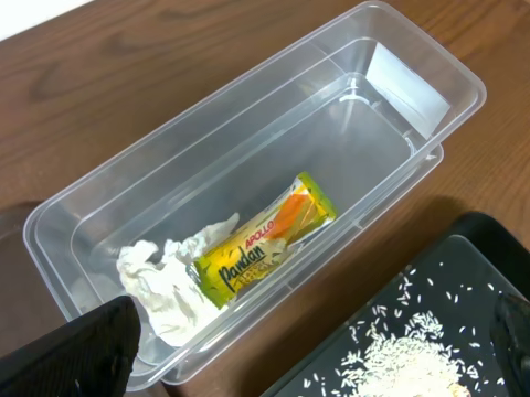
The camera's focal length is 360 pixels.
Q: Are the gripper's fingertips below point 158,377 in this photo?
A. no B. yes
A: A. no
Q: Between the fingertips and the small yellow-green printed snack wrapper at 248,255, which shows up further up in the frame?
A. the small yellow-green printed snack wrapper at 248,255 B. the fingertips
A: A. the small yellow-green printed snack wrapper at 248,255
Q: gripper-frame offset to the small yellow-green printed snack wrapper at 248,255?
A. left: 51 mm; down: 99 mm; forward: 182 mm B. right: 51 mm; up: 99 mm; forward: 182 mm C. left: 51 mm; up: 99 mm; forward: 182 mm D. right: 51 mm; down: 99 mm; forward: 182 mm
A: A. left: 51 mm; down: 99 mm; forward: 182 mm
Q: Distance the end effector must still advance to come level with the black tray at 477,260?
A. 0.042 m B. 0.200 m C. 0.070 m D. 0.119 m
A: B. 0.200 m
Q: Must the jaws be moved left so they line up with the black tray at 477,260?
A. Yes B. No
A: B. No
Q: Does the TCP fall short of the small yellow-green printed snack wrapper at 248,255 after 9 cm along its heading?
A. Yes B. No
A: A. Yes
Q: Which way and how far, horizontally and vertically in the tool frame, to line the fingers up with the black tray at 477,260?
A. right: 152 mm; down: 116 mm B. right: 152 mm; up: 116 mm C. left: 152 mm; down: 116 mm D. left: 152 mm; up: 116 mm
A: A. right: 152 mm; down: 116 mm
